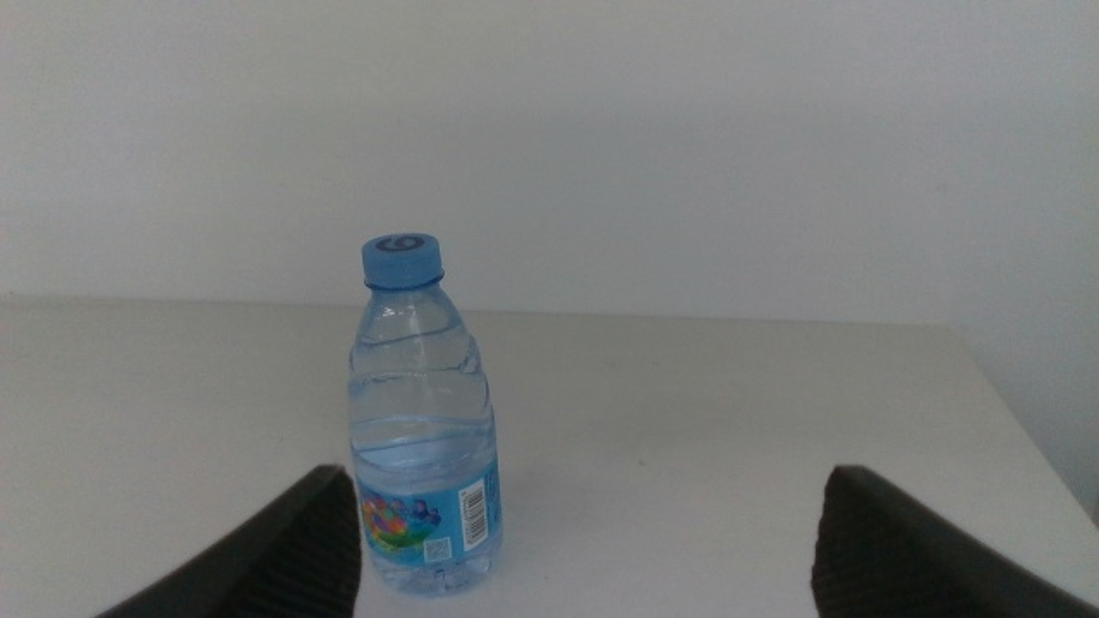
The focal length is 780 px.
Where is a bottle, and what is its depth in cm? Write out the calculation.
Pixel: (418, 385)
Edges: (350, 419), (491, 409)
Size in the image = √((491 − 350)² + (419 − 409)²) = 141 px
Real size ≈ 6.0 cm
Depth = focal length × real size / size in the image = 780 × 6.0 / 141 = 33.2 cm
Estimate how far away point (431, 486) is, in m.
0.329
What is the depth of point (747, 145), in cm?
58.5
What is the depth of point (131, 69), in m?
0.639
